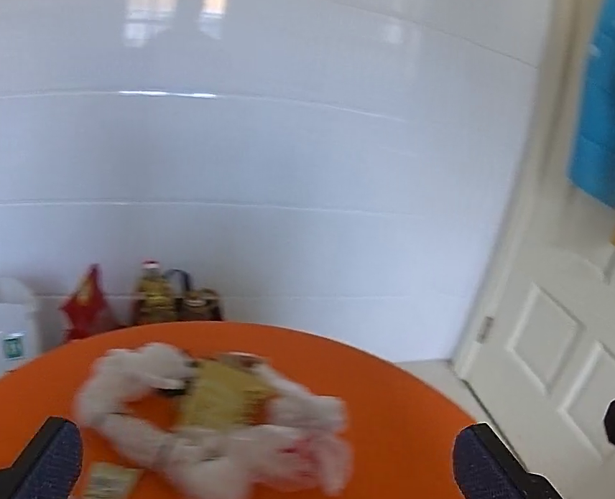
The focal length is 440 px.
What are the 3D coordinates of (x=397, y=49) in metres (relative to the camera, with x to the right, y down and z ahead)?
(0.271, -0.580, 1.196)

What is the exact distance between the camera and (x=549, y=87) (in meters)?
1.29

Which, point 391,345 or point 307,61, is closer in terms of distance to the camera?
point 307,61

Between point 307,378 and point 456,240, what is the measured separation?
3.732ft

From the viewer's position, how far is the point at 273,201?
4.391ft

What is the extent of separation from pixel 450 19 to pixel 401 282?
0.89 metres

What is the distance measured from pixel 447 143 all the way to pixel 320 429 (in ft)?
3.81

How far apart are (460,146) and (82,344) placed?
4.058 feet

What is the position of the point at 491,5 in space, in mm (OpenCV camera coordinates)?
(587, -760, 1160)

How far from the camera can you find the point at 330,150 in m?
1.30

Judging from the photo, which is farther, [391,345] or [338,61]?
[391,345]

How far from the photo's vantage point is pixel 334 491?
0.37m

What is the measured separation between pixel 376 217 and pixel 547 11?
0.94 meters

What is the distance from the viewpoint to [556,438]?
1.29 metres

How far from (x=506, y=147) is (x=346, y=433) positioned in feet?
4.10

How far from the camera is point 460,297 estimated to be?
5.315 ft

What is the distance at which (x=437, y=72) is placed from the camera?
48.83 inches

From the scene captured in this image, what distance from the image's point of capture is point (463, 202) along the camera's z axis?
1445 mm

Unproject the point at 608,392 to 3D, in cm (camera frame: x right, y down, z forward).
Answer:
(95.4, 42.0, 111.7)

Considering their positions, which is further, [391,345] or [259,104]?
[391,345]

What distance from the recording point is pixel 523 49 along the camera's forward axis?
4.039ft
